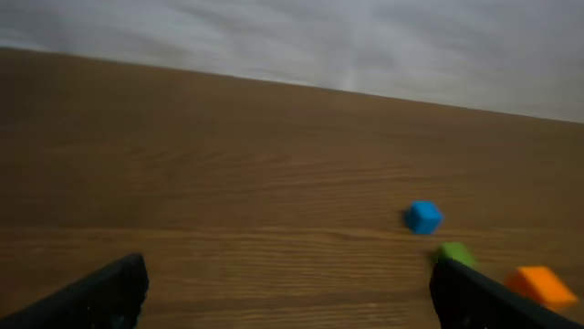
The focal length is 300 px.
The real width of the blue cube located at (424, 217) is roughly 3.6 cm.
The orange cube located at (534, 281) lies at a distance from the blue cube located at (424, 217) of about 11.6 cm.
